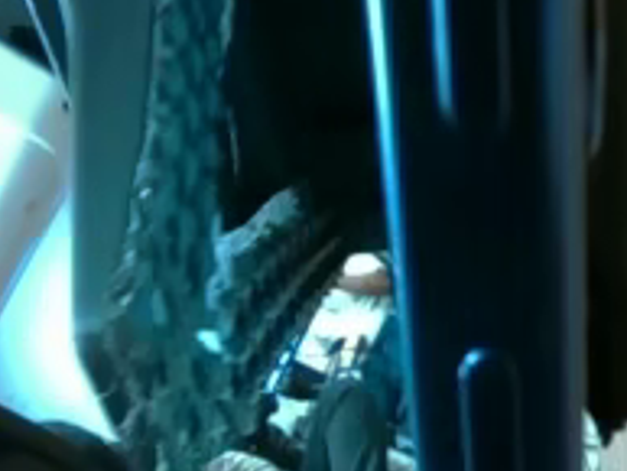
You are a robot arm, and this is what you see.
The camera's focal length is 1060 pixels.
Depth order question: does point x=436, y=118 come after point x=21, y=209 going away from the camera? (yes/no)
No.
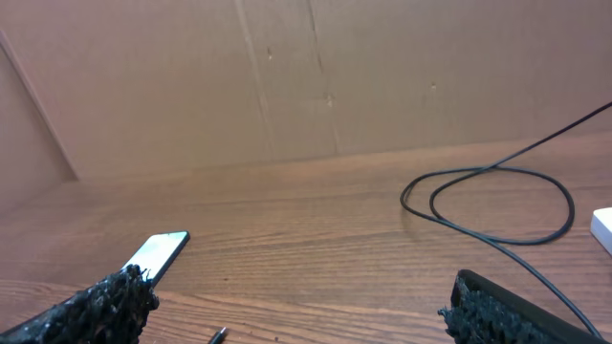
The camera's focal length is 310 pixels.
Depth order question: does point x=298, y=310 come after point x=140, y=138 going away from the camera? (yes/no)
No.
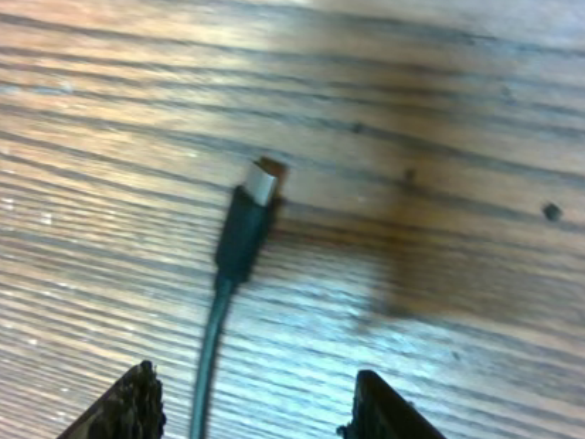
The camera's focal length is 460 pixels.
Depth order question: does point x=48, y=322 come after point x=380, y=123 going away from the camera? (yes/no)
Yes.
